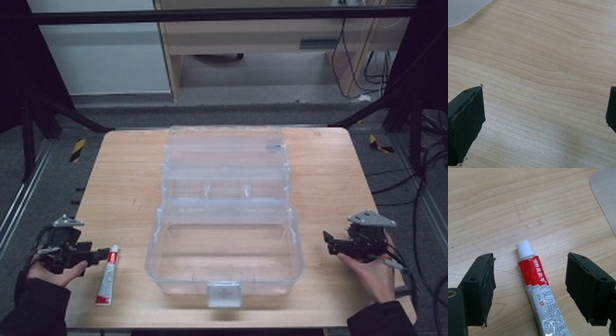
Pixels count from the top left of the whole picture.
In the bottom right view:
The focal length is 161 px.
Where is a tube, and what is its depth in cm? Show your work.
Location: (538, 297)
Edge pixels: (529, 300), (551, 291)
Apparent size = √((551 - 529)² + (300 - 291)²) = 24 px
Actual size ≈ 2.2 cm
Depth = focal length · actual size / apparent size = 161 · 2.2 / 24 = 14.8 cm
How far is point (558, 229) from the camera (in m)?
0.183
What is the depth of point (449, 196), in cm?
18.0
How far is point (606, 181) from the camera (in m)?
0.207
